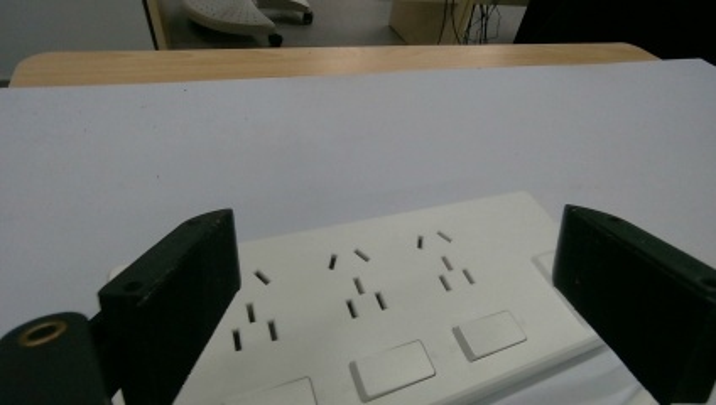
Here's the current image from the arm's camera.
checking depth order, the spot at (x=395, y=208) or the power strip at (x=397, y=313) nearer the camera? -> The power strip at (x=397, y=313).
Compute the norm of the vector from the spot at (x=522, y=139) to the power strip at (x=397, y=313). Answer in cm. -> About 21.9 cm apart.
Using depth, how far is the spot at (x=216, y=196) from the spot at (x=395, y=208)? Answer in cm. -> They're about 10.5 cm apart.
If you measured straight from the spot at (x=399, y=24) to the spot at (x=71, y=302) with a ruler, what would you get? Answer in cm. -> 206.3 cm or so.
